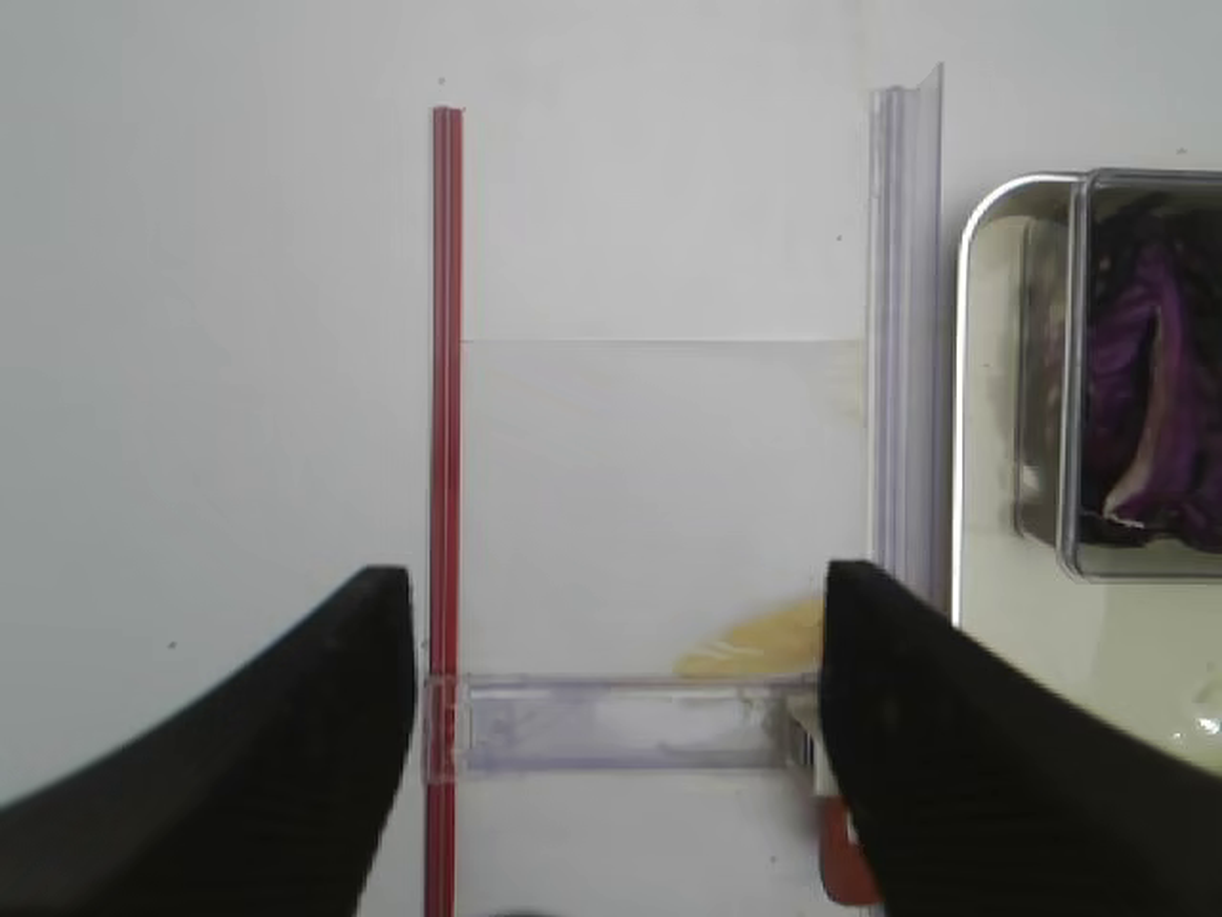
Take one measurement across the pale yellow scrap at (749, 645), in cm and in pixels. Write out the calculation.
Real size ≈ 2.3 cm
Edge pixels: (744, 619), (756, 679)
Size in the image = √((756 − 744)² + (679 − 619)²) = 61 px
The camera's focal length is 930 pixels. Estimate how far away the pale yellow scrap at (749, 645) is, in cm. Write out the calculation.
Depth = focal length × real size ÷ size in the image = 930 × 2.3 ÷ 61 = 35.1 cm
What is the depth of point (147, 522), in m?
0.347
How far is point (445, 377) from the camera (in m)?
0.348
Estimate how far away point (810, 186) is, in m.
0.348
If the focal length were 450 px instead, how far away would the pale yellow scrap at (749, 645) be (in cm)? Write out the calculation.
Depth = focal length × real size ÷ size in the image = 450 × 2.3 ÷ 61 = 17.0 cm
